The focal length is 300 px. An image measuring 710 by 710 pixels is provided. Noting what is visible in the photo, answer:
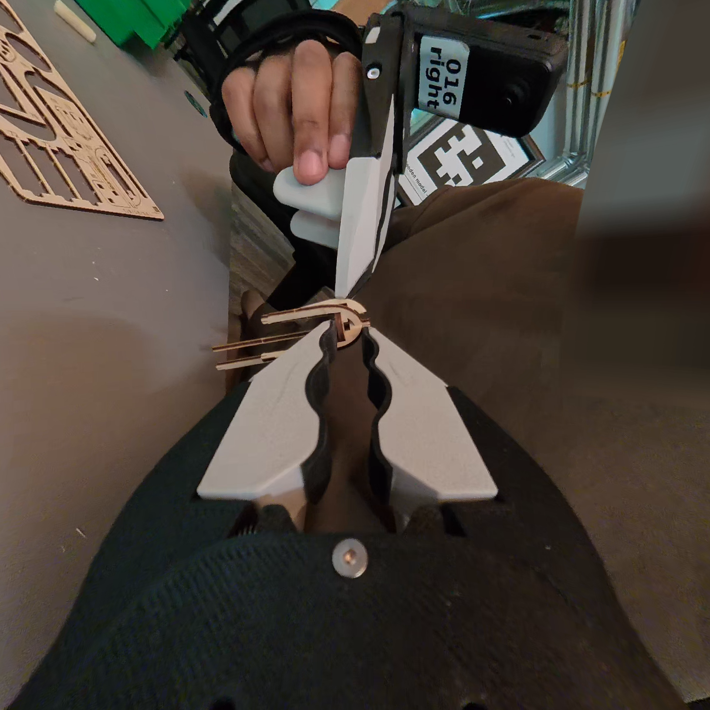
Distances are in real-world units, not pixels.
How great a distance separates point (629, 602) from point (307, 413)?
0.636ft

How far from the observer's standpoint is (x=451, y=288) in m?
0.255

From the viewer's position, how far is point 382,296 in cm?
28.5

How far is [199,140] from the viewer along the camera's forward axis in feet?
1.195

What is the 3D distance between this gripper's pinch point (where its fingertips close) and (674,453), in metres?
0.184

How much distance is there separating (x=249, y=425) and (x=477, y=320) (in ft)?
0.659

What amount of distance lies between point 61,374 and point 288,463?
4.75 inches

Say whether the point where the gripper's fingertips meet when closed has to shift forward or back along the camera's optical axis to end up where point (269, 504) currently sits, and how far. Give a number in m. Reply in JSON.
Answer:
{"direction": "back", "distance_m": 0.089}

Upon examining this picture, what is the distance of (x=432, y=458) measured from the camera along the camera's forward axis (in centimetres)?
7.2

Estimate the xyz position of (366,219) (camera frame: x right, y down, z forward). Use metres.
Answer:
(0.006, -0.065, 0.143)

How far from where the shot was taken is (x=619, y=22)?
1.735 m

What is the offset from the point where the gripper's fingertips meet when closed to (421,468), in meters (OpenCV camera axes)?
(0.015, 0.041, -0.083)

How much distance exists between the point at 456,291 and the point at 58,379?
253 mm

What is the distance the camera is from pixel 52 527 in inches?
3.94

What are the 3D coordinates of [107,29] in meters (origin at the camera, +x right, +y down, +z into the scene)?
(-0.242, -0.319, 0.291)

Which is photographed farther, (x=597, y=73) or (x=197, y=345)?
(x=597, y=73)

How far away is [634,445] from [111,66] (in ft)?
1.666

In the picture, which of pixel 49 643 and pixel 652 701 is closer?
pixel 652 701

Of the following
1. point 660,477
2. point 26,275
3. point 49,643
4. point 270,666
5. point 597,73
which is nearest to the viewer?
point 270,666

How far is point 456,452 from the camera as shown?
0.241 feet

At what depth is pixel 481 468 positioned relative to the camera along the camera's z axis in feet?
0.228

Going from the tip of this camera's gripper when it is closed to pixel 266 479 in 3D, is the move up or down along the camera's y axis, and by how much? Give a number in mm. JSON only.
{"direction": "down", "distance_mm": 42}

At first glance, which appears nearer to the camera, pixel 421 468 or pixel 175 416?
pixel 421 468

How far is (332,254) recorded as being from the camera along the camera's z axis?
1.256 ft

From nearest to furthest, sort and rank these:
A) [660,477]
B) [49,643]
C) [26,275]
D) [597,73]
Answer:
[49,643], [26,275], [660,477], [597,73]

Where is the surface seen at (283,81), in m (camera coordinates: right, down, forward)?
(-0.039, -0.150, 0.163)

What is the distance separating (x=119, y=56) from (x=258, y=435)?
1.446 feet
